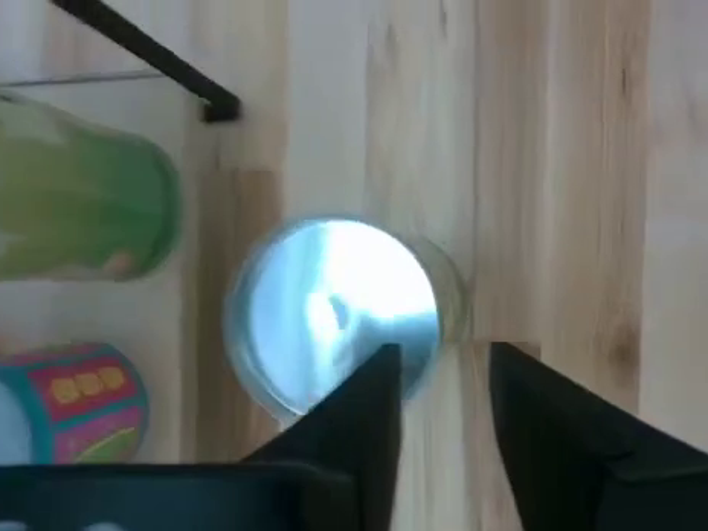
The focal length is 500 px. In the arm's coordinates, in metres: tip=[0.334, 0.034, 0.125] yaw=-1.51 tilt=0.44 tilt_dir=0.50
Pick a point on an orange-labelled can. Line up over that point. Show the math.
Orange-labelled can: pixel (337, 312)
Spot straight below the gripper: (475, 332)
Gap right in the image ≈ -0.034 m
Gap up in the image ≈ 0.011 m
Image right, in the arm's axes = (cos(yaw), sin(yaw)) = (cos(-1.51), sin(-1.51)) = (0.061, -0.998)
Image up, in the arm's axes = (-sin(yaw), cos(yaw)) = (0.998, 0.061)
Move = gap right · image right + gap up · image up = -0.034 · (0.061, -0.998) + 0.011 · (0.998, 0.061) = (0.009, 0.035) m
Target = tip + move = (0.334, 0.034) + (0.009, 0.035) = (0.343, 0.069) m
Length of the move = √(0.009² + 0.035²) = 0.036 m
Lined up already (within 0.02 m)? 0.036 ≥ 0.02, so no
